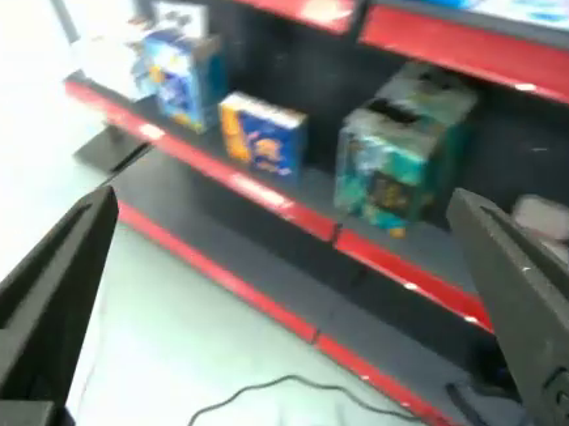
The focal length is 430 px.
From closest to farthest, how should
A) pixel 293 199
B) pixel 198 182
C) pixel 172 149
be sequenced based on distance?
pixel 293 199 → pixel 172 149 → pixel 198 182

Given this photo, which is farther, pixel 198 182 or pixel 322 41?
pixel 198 182

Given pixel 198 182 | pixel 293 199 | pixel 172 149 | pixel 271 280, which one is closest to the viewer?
pixel 293 199

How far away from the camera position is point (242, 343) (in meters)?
1.11

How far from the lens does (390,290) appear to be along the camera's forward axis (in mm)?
1058

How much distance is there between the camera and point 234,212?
1187mm

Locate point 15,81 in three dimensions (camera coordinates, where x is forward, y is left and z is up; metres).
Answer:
(1.343, 0.884, 0.432)

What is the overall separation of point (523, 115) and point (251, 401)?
834 millimetres

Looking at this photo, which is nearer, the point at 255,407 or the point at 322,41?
the point at 322,41

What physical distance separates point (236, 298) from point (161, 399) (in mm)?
317

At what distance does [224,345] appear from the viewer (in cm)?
110.6

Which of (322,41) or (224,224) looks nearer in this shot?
(322,41)

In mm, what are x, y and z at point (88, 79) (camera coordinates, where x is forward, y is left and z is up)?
(1028, 486, 331)

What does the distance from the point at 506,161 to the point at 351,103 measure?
1.035ft

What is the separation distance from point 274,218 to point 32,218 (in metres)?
0.77

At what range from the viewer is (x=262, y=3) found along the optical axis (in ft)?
1.76

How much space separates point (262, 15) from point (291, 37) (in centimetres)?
7.7

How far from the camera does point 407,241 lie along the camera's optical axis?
737 millimetres

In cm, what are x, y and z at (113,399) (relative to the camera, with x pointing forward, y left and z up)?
(104.1, 43.3, -47.3)

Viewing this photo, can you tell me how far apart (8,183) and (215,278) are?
84.2cm

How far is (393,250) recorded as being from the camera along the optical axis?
2.374 ft

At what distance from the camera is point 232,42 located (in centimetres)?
99.9

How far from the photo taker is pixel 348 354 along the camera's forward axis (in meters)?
0.96
